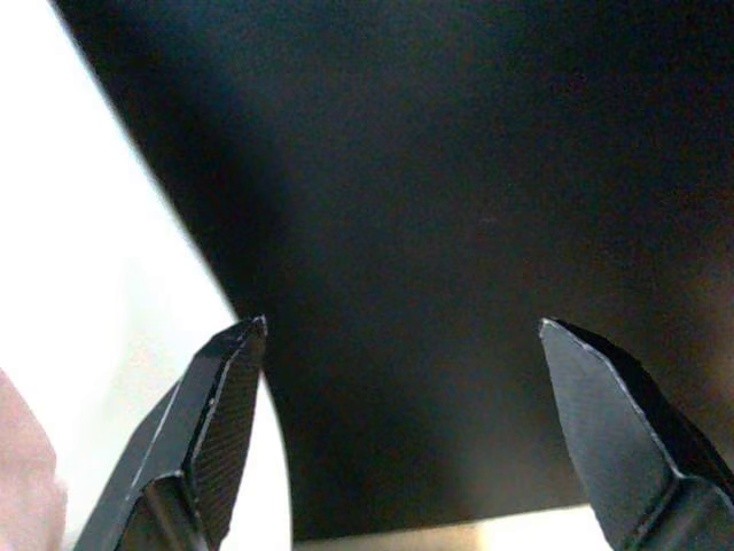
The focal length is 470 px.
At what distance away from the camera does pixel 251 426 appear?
0.096 meters

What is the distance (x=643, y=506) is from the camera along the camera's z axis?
0.074 meters

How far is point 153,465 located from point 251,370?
0.100 feet

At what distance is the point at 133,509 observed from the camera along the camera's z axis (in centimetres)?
6.3

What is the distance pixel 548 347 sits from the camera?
0.108 m

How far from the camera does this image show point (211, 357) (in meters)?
0.088

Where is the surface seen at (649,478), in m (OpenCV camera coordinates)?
(0.044, 0.032, 0.071)

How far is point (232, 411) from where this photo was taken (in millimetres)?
85

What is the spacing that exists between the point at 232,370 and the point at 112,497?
0.028 metres

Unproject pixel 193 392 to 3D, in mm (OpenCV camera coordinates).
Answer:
(-30, 21, 79)

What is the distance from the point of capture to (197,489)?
0.071m

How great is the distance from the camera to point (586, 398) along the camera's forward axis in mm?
92

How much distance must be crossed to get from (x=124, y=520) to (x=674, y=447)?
0.259 ft

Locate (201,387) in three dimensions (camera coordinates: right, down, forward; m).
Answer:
(-0.029, 0.020, 0.081)

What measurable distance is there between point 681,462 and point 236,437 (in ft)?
0.241

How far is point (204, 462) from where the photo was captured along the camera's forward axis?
7.3 centimetres
